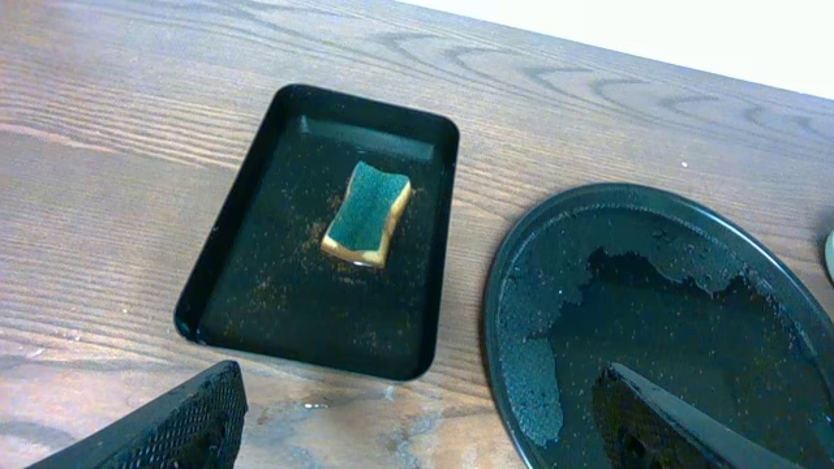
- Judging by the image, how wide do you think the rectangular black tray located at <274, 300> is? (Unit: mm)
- ~193 millimeters
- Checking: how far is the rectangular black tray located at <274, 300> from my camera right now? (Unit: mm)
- ~342 millimeters
